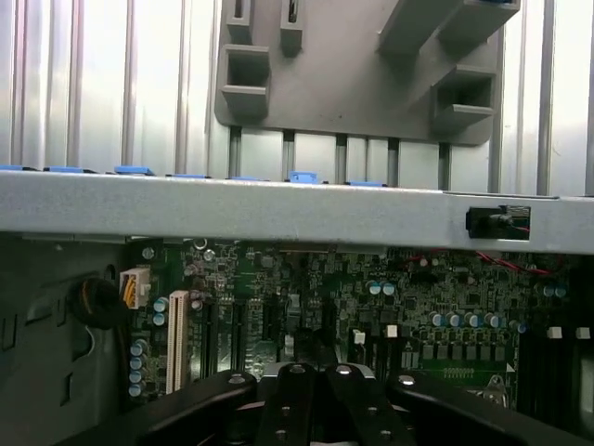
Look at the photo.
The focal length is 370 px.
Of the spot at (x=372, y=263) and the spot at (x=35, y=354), the spot at (x=35, y=354) is higher.
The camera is 0.273 metres above the tabletop.
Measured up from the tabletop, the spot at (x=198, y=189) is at 0.170 metres.
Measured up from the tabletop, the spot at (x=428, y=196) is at 0.170 metres.
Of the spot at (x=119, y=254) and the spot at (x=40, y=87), the spot at (x=40, y=87) is lower.
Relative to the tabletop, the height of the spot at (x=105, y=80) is 0.000 metres.
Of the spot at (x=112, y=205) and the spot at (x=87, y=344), the spot at (x=87, y=344) is lower.
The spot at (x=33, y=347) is 0.104 metres above the tabletop.
